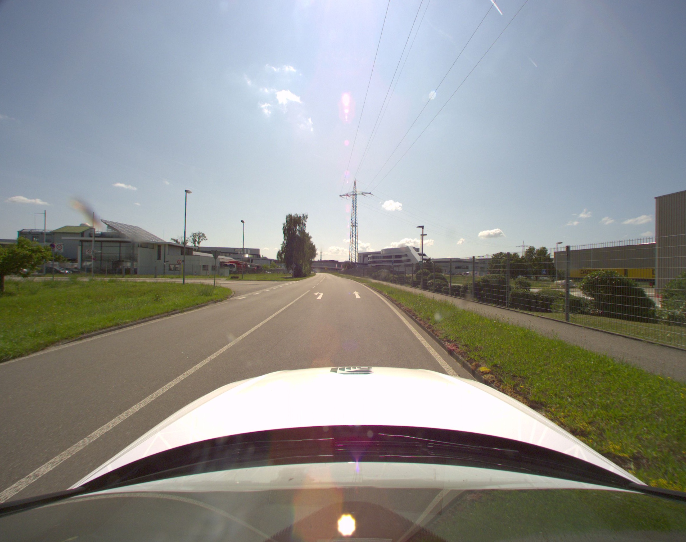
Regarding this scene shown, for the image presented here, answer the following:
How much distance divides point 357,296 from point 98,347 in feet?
38.5

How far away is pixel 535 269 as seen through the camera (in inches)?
325

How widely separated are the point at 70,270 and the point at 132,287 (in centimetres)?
2589

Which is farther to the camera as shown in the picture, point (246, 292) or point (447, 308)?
point (246, 292)

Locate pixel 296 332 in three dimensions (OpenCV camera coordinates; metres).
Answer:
(-1.32, 1.59, 6.58)

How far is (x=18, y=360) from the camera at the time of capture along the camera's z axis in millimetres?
4549

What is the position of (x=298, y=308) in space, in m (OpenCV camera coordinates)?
(-2.05, 1.59, 10.60)

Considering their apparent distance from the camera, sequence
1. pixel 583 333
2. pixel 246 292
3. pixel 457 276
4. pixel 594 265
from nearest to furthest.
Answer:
pixel 583 333, pixel 594 265, pixel 457 276, pixel 246 292

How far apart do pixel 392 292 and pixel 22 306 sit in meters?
17.3

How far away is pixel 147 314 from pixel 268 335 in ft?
16.6

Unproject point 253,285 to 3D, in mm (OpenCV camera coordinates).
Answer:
(-9798, 1640, 26671)

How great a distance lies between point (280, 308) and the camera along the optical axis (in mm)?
10723

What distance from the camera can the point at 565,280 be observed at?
7113 mm

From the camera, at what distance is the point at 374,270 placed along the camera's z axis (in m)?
42.6

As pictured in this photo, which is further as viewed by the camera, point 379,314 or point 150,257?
point 150,257

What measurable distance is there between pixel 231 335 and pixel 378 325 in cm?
378

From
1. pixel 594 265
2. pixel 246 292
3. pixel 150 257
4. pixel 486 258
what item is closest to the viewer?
pixel 594 265

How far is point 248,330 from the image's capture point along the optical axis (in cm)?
665

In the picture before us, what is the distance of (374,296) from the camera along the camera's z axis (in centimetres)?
1484

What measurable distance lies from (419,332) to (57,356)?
7339 mm

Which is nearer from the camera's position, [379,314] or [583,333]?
[583,333]

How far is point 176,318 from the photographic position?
8593 mm

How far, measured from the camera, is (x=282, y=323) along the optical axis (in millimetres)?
7525
